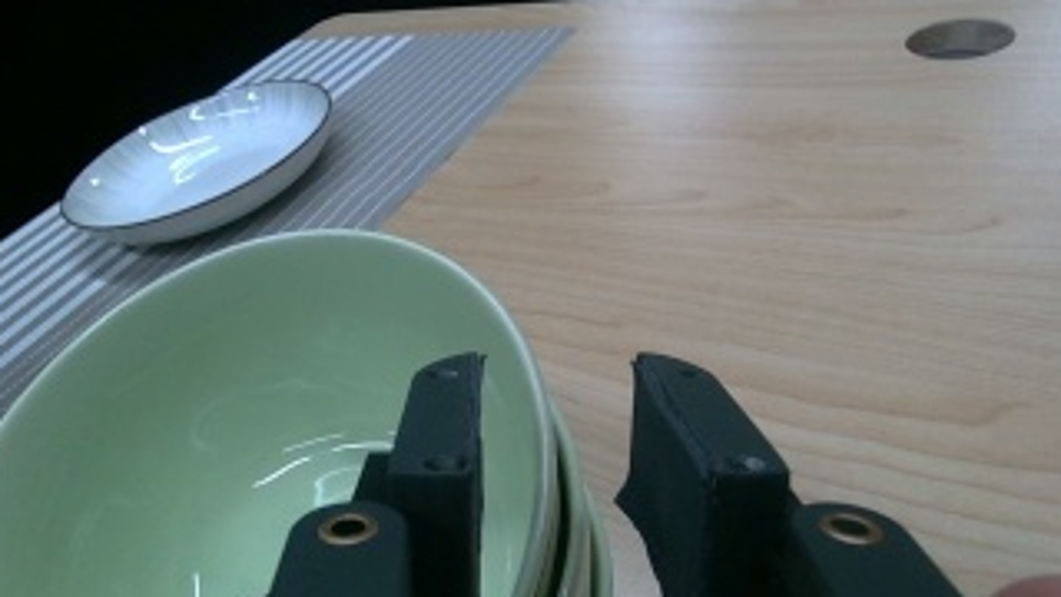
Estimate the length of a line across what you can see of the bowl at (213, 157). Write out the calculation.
Physical size ≈ 17.4 cm
Edge pixels: (68, 219), (330, 114)
Size in pixels = √((330 - 68)² + (219 - 114)²) = 282 px
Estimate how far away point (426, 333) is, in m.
0.155
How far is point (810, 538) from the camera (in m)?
0.071
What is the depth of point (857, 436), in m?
0.229
